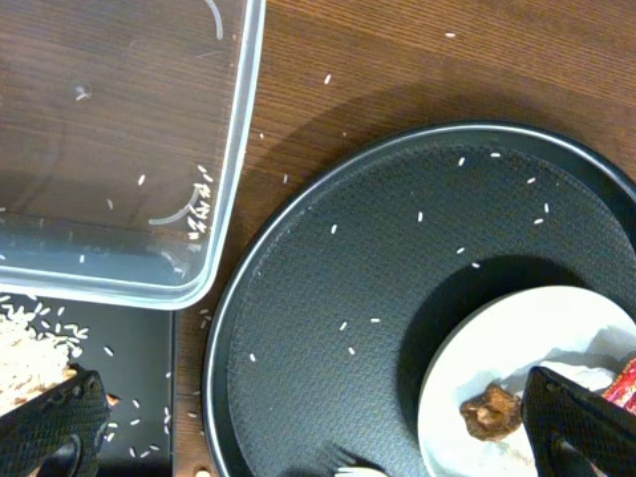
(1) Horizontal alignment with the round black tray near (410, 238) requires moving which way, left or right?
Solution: Right!
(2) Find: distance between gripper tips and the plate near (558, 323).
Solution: Something like 30 centimetres.
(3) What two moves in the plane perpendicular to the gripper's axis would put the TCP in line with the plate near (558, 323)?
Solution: It's 18 centimetres right and 13 centimetres down in the gripper's frame.
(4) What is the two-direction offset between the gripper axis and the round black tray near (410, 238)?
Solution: Shift 6 centimetres right and 6 centimetres down.
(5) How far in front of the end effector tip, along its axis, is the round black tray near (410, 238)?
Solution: 20 centimetres forward.
